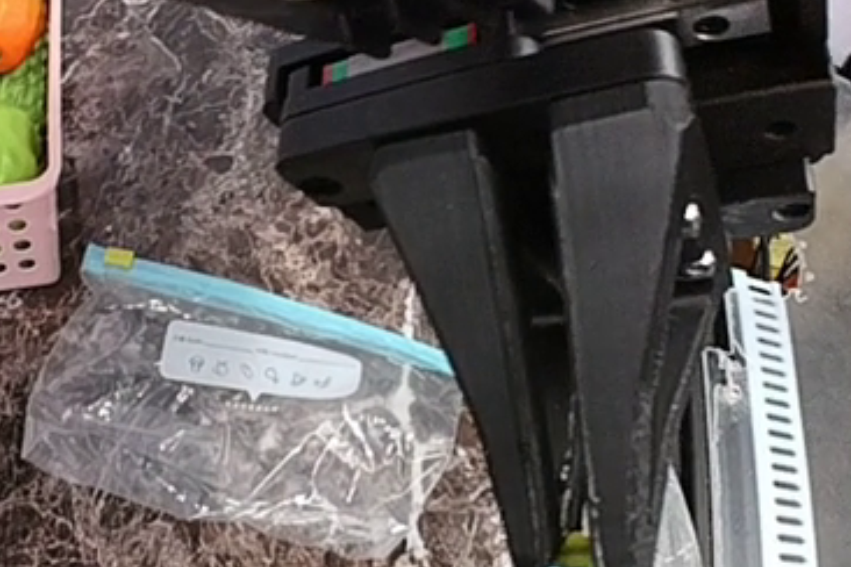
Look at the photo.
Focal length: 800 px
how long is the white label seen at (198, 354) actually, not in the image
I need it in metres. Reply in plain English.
About 0.088 m.
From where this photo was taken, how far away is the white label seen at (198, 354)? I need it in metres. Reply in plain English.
Somewhere near 0.340 m.
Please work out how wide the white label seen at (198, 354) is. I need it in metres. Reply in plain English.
It's about 0.028 m across.
